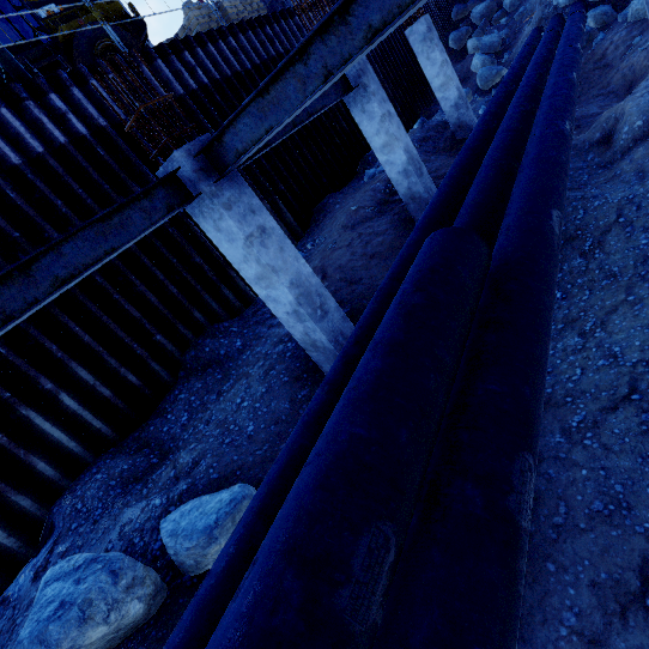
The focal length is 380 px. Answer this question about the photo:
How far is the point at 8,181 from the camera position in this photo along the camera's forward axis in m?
7.15

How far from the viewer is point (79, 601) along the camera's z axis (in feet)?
12.4

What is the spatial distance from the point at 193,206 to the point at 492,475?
454cm

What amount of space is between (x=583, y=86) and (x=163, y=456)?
54.6 ft

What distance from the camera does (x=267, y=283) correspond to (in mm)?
5363

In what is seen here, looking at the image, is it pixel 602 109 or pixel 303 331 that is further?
pixel 602 109

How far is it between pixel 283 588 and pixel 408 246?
4.90 meters

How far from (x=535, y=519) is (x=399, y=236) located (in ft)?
22.8

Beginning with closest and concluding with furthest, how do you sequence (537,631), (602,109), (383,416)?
1. (383,416)
2. (537,631)
3. (602,109)

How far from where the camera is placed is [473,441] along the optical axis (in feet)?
8.06

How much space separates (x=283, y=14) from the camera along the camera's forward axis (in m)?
13.4

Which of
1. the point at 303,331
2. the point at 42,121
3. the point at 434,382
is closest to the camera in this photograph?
the point at 434,382

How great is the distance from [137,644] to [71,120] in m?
9.07

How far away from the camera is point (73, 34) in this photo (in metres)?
11.2

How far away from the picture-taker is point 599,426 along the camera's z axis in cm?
385

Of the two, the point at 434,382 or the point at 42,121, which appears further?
the point at 42,121

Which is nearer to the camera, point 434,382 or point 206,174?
point 434,382

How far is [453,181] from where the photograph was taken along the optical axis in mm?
7026

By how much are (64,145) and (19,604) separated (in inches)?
313

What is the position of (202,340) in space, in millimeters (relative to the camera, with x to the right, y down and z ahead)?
(-2740, 357, 8789)

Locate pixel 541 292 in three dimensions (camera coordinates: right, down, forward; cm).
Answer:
(198, -29, 342)

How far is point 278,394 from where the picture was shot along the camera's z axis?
21.7ft

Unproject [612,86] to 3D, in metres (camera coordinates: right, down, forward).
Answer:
(9.07, -7.48, 11.63)
